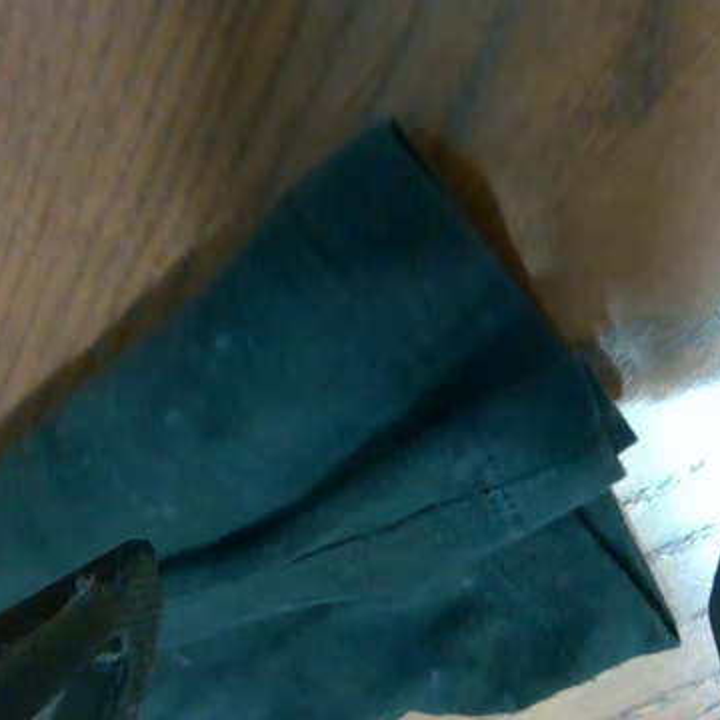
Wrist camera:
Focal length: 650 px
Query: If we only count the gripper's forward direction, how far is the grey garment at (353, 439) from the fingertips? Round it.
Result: Close to 4 centimeters.
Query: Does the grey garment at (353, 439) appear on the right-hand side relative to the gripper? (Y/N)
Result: N
